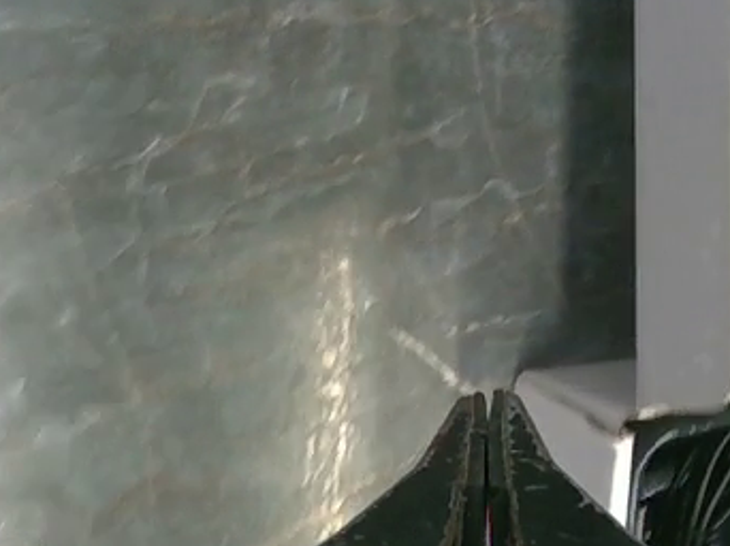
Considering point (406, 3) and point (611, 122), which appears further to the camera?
point (611, 122)

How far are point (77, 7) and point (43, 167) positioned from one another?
4.0 cm

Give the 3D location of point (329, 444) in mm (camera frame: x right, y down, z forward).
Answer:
(-10, 53, 259)

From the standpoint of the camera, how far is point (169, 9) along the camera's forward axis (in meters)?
0.224

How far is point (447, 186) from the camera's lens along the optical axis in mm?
258

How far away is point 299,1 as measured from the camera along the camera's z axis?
235 mm

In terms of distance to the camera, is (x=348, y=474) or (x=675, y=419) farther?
(x=348, y=474)

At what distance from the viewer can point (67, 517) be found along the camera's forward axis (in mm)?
236

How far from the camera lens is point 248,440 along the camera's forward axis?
0.250m

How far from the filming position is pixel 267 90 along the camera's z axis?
236 millimetres

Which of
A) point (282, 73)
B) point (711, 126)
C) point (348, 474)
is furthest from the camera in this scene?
point (348, 474)

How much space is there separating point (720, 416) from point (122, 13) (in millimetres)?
198

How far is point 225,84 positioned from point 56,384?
90 mm

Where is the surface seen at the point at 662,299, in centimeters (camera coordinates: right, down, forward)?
(8.4, 0.7, 22.7)

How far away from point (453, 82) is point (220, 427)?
0.122 meters

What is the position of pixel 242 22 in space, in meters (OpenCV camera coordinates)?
(-0.031, -0.066, 0.231)

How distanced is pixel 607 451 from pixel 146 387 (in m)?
0.127

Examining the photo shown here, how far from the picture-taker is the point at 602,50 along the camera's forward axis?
26.9 cm

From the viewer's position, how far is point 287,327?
248 millimetres

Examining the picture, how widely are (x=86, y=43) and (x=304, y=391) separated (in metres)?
0.109

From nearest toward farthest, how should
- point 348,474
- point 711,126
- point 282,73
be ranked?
point 711,126 → point 282,73 → point 348,474

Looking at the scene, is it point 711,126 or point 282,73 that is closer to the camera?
point 711,126

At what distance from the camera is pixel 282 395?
0.251 meters
